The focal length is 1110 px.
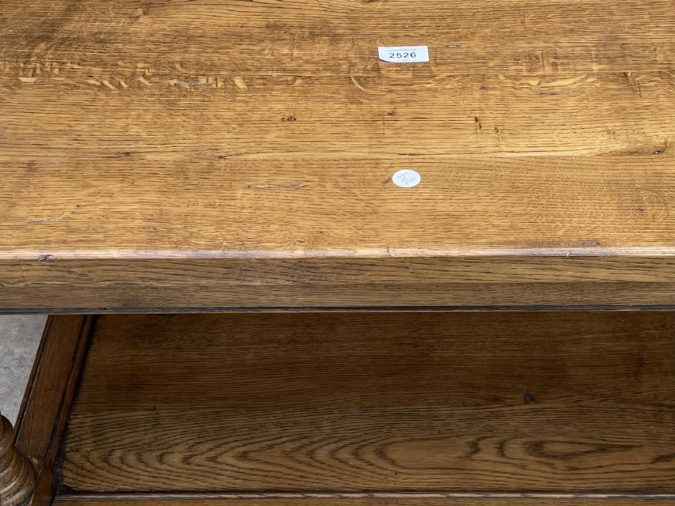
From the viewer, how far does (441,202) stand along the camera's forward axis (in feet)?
3.66

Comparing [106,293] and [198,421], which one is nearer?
[106,293]

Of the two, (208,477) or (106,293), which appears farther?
(208,477)

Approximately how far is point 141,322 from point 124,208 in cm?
69

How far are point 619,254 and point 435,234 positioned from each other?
0.18 metres

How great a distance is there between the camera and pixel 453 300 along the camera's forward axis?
1127mm

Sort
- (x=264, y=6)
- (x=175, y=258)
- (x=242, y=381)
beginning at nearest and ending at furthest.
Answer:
1. (x=175, y=258)
2. (x=264, y=6)
3. (x=242, y=381)

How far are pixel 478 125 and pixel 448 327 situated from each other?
596mm

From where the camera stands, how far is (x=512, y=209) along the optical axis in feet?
3.62

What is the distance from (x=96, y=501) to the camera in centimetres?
154

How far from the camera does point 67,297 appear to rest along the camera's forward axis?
3.82 ft

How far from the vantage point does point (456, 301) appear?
3.70ft

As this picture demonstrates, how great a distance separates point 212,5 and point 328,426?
2.01 feet

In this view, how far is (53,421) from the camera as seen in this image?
161 cm

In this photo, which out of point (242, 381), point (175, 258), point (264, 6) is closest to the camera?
point (175, 258)

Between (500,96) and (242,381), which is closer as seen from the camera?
(500,96)

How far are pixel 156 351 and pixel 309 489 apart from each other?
0.36 meters

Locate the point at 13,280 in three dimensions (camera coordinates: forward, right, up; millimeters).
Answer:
(1104, -318, -27)

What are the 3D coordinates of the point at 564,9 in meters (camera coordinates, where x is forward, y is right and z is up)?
(1.39, 0.28, 0.30)

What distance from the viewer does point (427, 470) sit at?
5.05 ft

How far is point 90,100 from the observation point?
1.28 m

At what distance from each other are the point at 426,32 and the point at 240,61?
9.0 inches

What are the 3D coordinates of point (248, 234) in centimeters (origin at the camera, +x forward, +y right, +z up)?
(109, -9, 2)
